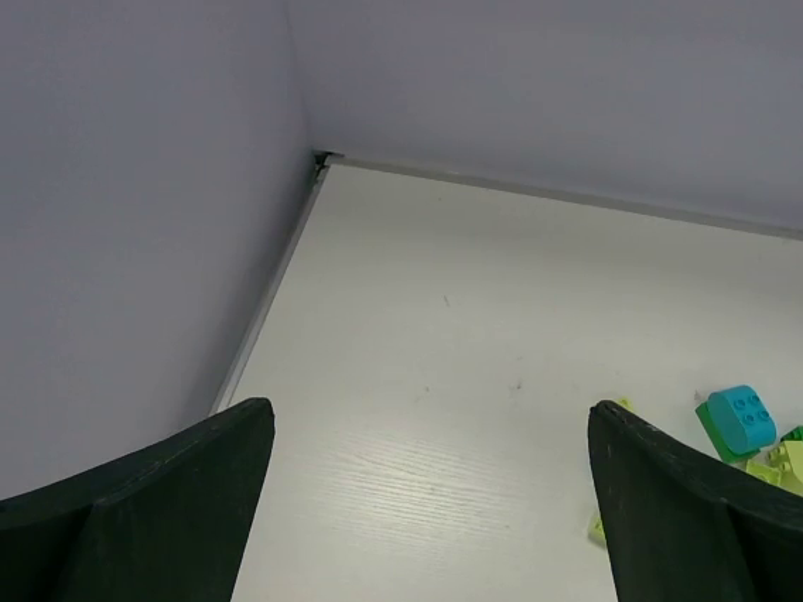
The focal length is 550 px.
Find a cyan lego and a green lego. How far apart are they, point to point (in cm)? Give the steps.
Cyan lego: pixel (740, 416), depth ≈ 50.5 cm
Green lego: pixel (724, 448), depth ≈ 53.1 cm
Gap across the image ≈ 3.5 cm
Depth gap = 53.1 − 50.5 = 2.6 cm
Distance = √(gap across the image² + depth gap²) = √(3.5² + 2.6²) = 4.4 cm
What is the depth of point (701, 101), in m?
0.61
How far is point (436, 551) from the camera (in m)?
0.49
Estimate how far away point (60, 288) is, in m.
0.37
